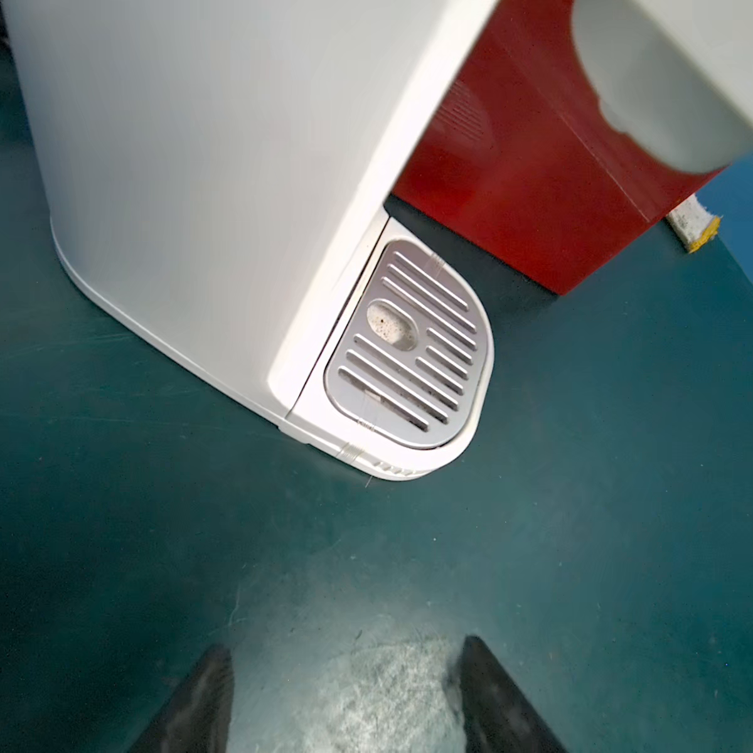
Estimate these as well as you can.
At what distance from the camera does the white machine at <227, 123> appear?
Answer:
8.5cm
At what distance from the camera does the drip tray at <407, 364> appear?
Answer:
18.3cm
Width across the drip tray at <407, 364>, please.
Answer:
6.7cm
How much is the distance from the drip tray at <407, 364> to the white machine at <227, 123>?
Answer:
11.8cm
